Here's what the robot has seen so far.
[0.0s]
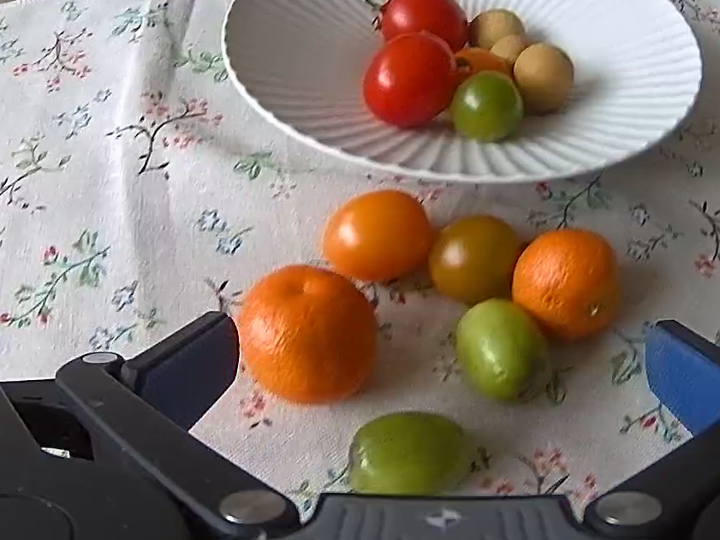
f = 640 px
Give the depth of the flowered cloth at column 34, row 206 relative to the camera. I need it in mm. approximately 231 millimetres
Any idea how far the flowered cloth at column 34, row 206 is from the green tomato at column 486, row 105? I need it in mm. approximately 193 millimetres
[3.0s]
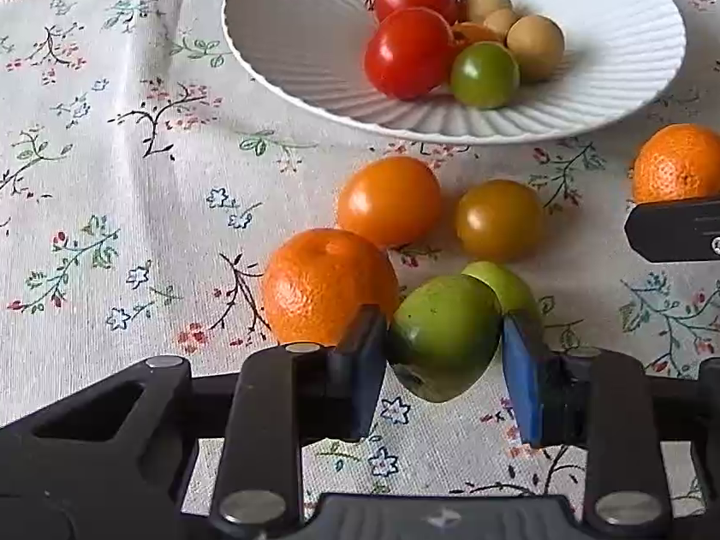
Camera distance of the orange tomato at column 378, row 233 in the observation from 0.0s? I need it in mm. approximately 211 millimetres
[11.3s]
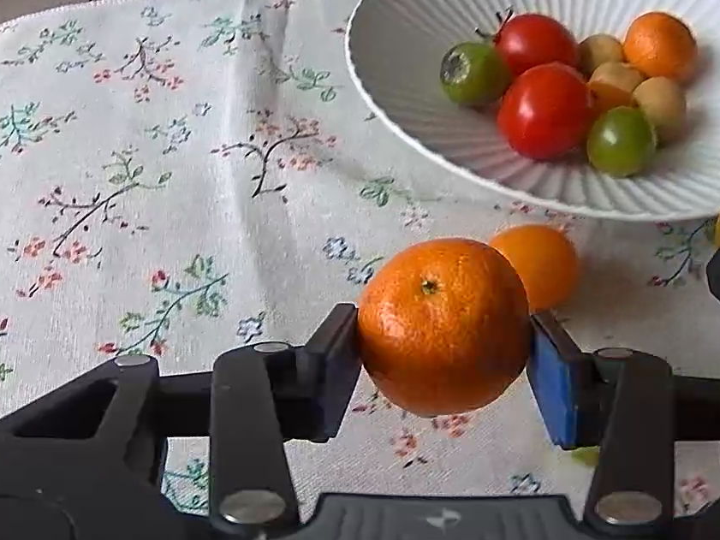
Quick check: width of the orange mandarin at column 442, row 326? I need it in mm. approximately 38 millimetres
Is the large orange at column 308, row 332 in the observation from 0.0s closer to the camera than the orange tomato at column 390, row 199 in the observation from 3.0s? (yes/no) yes
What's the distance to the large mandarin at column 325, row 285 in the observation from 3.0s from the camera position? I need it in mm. approximately 176 millimetres
